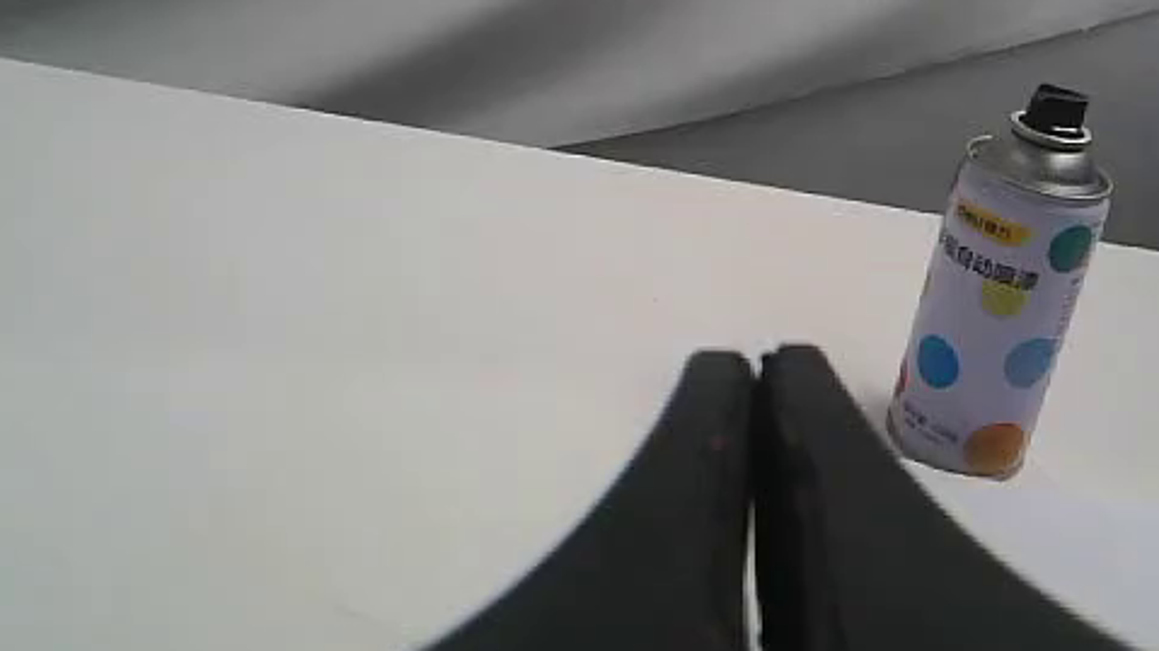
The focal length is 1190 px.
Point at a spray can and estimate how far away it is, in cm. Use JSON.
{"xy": [1005, 323], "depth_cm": 46.5}
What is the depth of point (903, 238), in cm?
69.8
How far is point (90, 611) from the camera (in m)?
0.356
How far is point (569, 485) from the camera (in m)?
0.445
